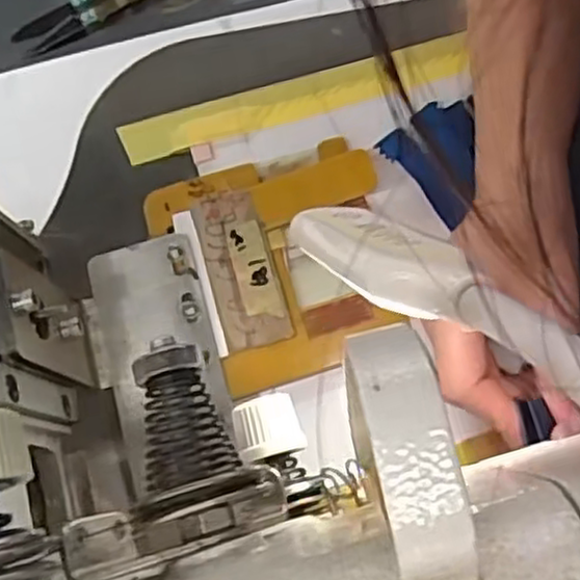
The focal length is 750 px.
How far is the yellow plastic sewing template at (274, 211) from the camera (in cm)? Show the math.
Edge pixels: (148, 230), (374, 166)
Physical size ≈ 11.5 cm
Size in pixels = √((374 − 148)² + (230 − 166)²) = 235 px
Distance from the camera = focal length × physical size / size in pixels = 750 × 11.5 / 235 = 36.7 cm
